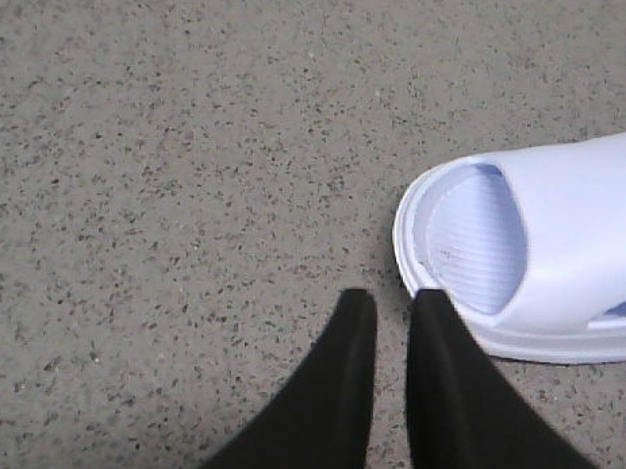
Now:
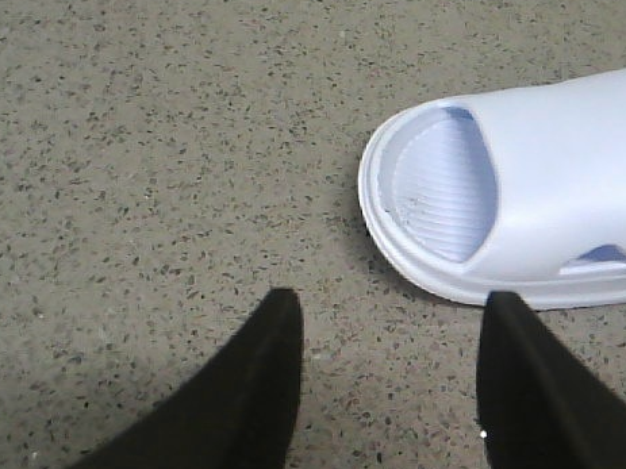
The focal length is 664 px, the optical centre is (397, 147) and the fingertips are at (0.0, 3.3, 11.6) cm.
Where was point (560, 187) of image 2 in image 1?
[587, 242]
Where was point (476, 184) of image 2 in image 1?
[506, 238]
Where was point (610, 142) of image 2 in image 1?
out of view
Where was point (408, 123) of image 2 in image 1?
[440, 178]
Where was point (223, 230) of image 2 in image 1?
[266, 280]
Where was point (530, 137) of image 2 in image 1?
[558, 193]
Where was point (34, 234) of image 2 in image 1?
[92, 281]
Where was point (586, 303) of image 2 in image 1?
[614, 358]
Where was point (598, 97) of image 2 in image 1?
[622, 155]
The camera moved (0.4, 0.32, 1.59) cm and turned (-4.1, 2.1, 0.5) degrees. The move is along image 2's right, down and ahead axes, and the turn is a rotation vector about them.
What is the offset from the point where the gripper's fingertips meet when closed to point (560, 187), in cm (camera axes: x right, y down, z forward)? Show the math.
In image 1: (587, 242)
Lens distortion: small
With the camera's turn undone = (587, 242) rotated by (4.1, -2.1, -0.5) degrees = (560, 192)
Disparity in y = 192 − 187 = 5 px, too small to triangulate
Estimated depth ≈ 24.6 cm
Right of the camera = (x − centre x) × depth ÷ focal length = (560 − 397) × 24.6 ÷ 664 = 6.0 cm
Down from the camera = (y − centre y) × depth ÷ focal length = (187 − 147) × 24.6 ÷ 664 = 1.5 cm
Offset = (right, down, depth) − fingertips = (6.0, 1.5, 24.6) − (0.0, 3.3, 11.6) = (6.0, -1.8, 13.0) cm
Would closing now pinch that exact spot? no
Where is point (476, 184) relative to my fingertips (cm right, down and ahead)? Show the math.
In image 1: (506, 238)
Lens distortion: small
With the camera's turn undone = (506, 238) rotated by (4.1, -2.1, -0.5) degrees = (481, 189)
Disparity in x = 481 − 476 = 5 px, too small to triangulate
Estimated depth ≈ 26.5 cm
Right of the camera = (x − centre x) × depth ÷ focal length = (476 − 397) × 26.5 ÷ 664 = 3.2 cm
Down from the camera = (y − centre y) × depth ÷ focal length = (184 − 147) × 26.5 ÷ 664 = 1.5 cm
Offset = (right, down, depth) − fingertips = (3.2, 1.5, 26.5) − (0.0, 3.3, 11.6) = (3.2, -1.8, 14.9) cm
Would closing now pinch that exact spot? no
